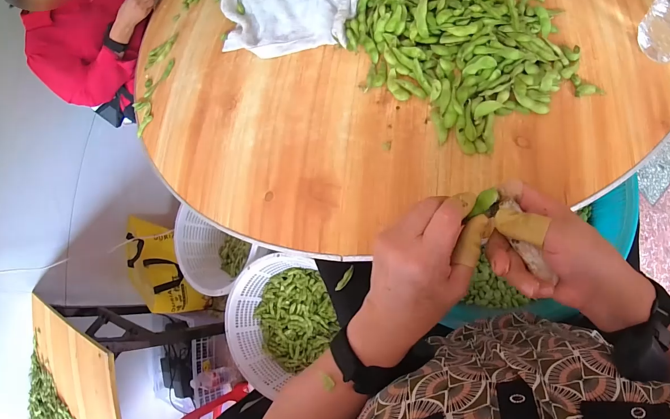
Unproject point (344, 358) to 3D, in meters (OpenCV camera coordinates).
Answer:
(0.004, 0.128, 0.283)

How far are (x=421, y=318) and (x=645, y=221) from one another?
1063 mm

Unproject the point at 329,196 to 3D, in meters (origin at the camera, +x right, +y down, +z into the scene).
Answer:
(-0.006, -0.014, 0.396)

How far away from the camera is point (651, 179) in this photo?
80.5 centimetres

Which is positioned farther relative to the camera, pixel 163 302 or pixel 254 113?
pixel 163 302

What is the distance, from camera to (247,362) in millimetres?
964

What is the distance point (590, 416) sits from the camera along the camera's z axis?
0.494 feet

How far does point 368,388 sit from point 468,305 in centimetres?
26.7

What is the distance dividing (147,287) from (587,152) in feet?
4.070

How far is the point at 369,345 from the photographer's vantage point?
10.89 inches

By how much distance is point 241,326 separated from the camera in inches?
39.98

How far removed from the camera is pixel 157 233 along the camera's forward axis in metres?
1.212

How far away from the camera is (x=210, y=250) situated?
1289 mm

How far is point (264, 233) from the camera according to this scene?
16.54 inches

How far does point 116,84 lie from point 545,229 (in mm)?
1030

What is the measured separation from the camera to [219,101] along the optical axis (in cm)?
50.0

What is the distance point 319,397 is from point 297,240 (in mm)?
179

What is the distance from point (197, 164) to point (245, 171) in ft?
0.323

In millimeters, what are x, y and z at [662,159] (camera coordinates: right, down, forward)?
(1112, -175, 798)
